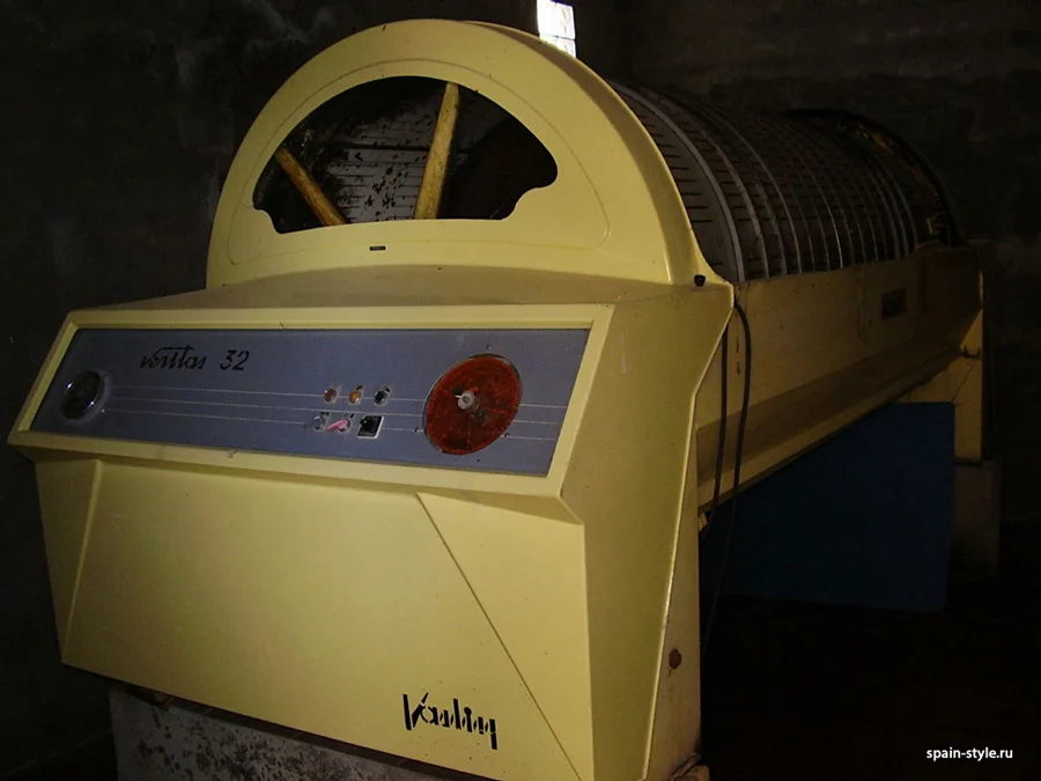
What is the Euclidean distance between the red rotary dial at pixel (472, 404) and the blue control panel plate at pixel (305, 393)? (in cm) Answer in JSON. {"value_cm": 45.4}
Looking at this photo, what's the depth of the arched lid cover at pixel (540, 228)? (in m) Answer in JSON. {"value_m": 3.899}
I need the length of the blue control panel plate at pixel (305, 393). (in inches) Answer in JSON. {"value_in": 46.1}
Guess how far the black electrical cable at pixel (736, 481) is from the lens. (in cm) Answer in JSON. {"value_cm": 411.8}
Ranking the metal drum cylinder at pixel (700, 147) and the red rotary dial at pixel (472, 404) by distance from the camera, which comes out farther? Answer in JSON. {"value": "metal drum cylinder"}
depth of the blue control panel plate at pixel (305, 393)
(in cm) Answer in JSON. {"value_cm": 362.7}
